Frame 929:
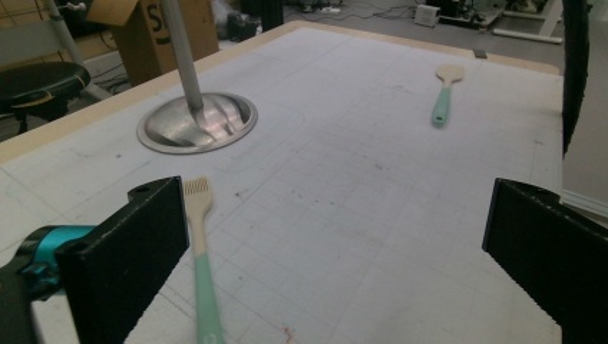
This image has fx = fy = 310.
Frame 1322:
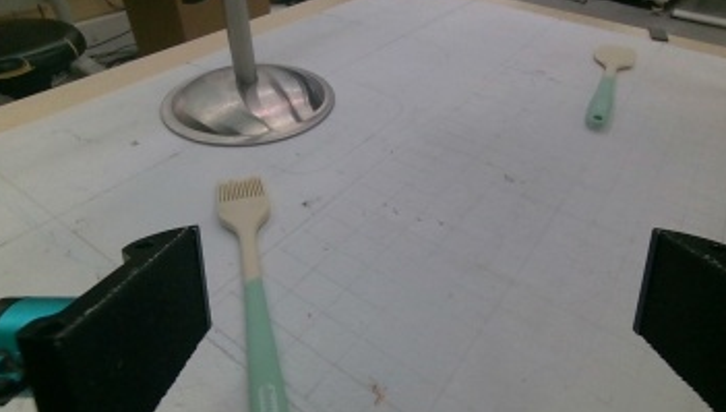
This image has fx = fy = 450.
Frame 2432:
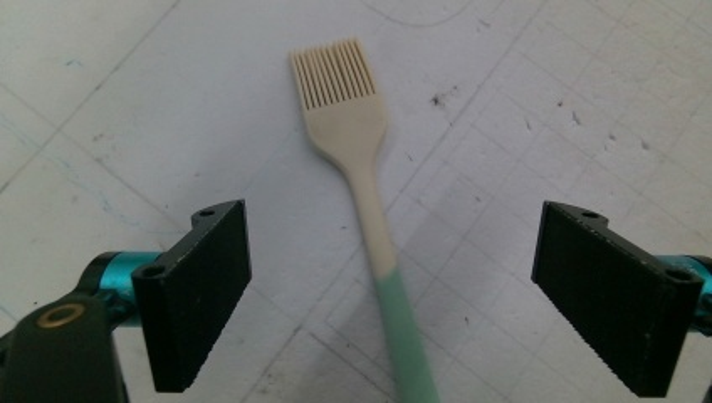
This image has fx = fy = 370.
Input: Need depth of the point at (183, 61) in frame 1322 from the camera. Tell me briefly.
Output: 18.6in.
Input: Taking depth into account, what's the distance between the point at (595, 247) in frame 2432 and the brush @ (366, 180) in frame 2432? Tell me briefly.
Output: They're about 3.2in apart.
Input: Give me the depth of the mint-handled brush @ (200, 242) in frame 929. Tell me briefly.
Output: 9.7in, roughly.
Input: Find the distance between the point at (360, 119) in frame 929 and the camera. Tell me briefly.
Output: Estimated at 15.7in.
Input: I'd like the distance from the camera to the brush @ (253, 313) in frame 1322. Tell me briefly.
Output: The camera is 8.9in from the brush @ (253, 313) in frame 1322.
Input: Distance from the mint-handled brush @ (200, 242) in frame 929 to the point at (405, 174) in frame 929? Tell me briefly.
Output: Just about 8.1in.
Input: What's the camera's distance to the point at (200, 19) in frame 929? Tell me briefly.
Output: Around 59.6in.
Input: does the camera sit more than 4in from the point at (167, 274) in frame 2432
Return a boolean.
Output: false
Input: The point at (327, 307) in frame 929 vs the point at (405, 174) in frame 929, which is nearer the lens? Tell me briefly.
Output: The point at (327, 307) in frame 929 is nearer.
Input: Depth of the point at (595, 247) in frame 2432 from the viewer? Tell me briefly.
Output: 3.1in from the camera.
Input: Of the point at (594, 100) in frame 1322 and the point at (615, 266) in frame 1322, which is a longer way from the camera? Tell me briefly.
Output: The more distant is the point at (594, 100) in frame 1322.
